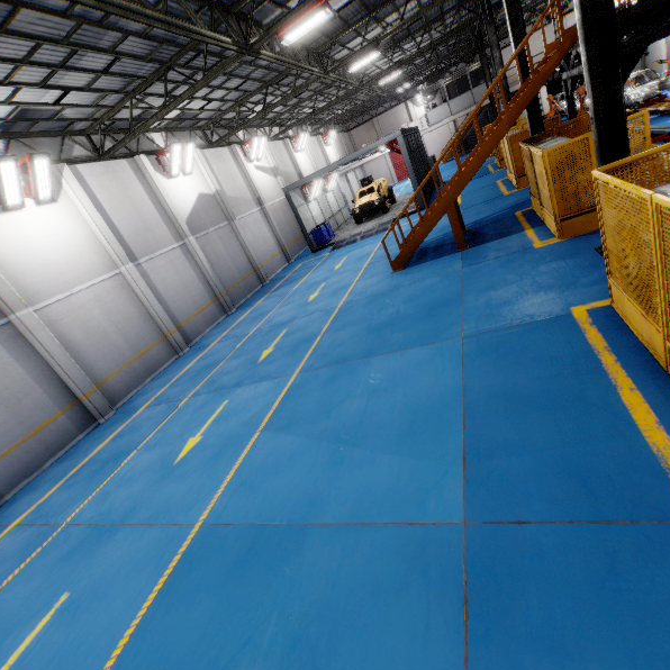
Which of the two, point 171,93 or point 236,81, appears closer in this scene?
point 171,93

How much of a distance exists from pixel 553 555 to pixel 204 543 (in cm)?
448

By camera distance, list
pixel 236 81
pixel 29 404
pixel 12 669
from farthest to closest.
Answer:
1. pixel 236 81
2. pixel 29 404
3. pixel 12 669

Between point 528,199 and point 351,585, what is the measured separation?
48.0 feet

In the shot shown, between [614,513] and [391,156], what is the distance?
161 ft

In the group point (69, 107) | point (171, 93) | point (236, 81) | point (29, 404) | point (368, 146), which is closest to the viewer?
point (29, 404)

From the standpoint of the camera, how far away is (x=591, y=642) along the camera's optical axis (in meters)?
2.68

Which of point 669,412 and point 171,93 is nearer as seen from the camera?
point 669,412

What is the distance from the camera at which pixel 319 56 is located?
1756 centimetres

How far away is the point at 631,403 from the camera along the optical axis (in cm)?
427

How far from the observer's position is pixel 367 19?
15.8m

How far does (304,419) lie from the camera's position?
22.9 ft

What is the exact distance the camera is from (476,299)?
832 centimetres

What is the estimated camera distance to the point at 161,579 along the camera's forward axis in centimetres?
501

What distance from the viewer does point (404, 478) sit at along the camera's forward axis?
4.74 m

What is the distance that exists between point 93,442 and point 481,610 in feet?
37.3

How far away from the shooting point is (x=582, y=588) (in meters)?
2.97

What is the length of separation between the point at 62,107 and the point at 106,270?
208 inches

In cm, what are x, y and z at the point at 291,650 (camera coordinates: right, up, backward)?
(-42, -306, -352)

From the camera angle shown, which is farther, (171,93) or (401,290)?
(171,93)

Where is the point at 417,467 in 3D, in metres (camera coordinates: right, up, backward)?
(1.11, -1.76, -4.80)

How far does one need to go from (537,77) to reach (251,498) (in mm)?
11852

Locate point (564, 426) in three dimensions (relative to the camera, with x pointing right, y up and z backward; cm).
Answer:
(281, -112, -437)
